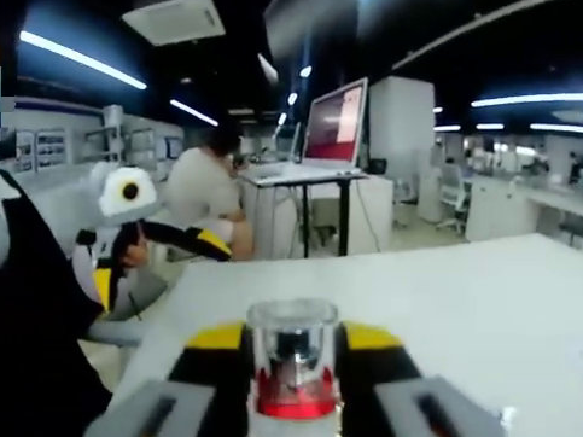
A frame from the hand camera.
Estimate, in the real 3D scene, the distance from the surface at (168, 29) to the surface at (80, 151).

3.78 m

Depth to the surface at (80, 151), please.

3.94 m

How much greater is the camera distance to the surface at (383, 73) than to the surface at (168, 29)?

2.09 m

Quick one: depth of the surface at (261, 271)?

0.50 m

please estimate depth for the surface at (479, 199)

2.22 m

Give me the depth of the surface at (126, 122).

4.49 m

